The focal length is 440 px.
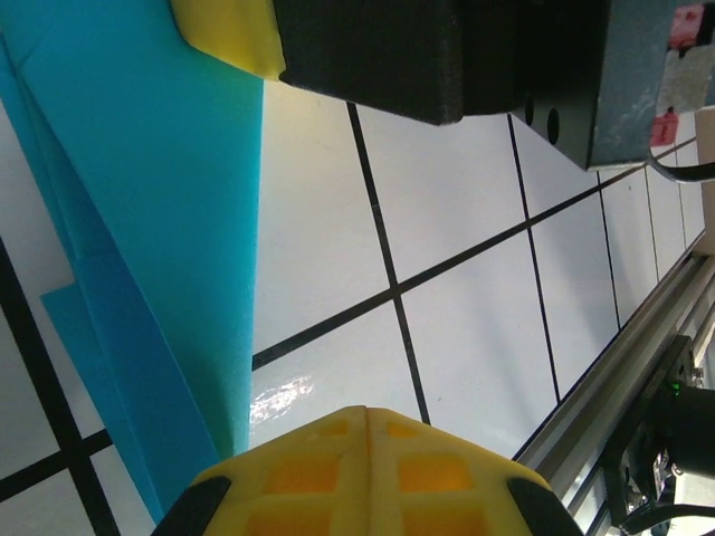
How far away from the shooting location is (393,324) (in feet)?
0.50

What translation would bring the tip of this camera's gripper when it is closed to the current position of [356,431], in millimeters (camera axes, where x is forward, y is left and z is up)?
(-15, 1, 5)

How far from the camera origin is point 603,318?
0.28 meters

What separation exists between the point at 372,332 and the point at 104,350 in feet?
0.26

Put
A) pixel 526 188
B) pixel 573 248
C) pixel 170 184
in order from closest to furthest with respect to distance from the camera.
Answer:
pixel 170 184, pixel 526 188, pixel 573 248

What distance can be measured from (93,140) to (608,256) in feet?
0.98

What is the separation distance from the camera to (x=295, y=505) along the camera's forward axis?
59 millimetres

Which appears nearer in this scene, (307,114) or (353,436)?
(353,436)

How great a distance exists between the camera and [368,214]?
0.15 metres

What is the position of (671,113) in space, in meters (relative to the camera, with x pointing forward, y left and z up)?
(0.070, -0.051, 0.025)

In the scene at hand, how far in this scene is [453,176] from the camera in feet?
0.58

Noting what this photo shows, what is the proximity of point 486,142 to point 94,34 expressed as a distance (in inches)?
6.03

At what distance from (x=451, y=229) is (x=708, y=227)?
50.1 centimetres

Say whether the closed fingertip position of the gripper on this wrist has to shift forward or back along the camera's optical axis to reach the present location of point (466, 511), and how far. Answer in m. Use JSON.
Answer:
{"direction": "back", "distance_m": 0.035}

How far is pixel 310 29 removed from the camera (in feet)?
0.27

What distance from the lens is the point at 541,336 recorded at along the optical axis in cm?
22.4

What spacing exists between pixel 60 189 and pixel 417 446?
84mm

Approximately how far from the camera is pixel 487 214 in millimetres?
194

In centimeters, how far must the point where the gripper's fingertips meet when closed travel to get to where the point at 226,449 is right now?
3.0

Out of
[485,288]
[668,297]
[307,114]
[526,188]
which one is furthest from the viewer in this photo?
[668,297]

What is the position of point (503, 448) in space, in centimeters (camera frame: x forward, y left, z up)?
(19.8, -6.7, -8.0)

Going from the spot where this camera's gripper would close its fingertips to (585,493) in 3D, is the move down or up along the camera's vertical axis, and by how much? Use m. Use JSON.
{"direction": "down", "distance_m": 0.097}

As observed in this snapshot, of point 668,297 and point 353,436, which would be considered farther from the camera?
point 668,297

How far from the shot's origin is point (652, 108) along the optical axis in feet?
0.20

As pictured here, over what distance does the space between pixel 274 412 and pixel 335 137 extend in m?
0.08

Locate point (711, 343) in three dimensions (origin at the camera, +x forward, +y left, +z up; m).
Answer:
(0.459, -0.373, -0.076)

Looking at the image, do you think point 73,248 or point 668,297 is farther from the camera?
point 668,297
